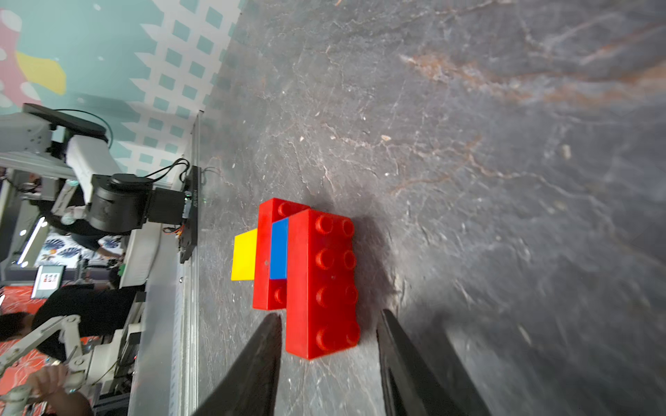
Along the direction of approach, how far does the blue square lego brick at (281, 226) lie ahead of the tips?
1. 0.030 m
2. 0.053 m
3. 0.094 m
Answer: 2
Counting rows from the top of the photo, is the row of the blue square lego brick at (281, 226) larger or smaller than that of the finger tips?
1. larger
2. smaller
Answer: 2
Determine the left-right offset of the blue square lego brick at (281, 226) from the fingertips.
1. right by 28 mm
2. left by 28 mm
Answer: 2
